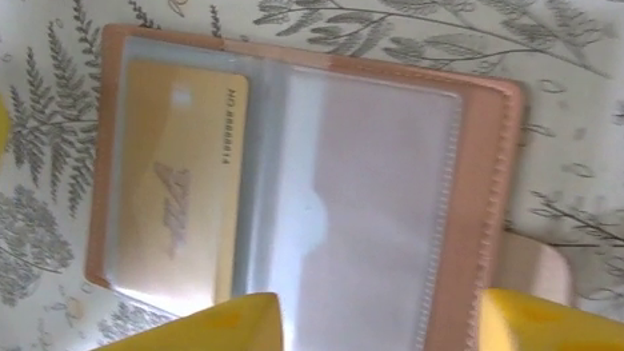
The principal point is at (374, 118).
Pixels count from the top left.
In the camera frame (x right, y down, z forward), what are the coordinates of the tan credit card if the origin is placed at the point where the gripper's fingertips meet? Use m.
(-0.067, -0.038, 0.088)

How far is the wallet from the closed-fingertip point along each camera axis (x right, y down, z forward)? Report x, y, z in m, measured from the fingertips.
(-0.013, -0.016, 0.064)

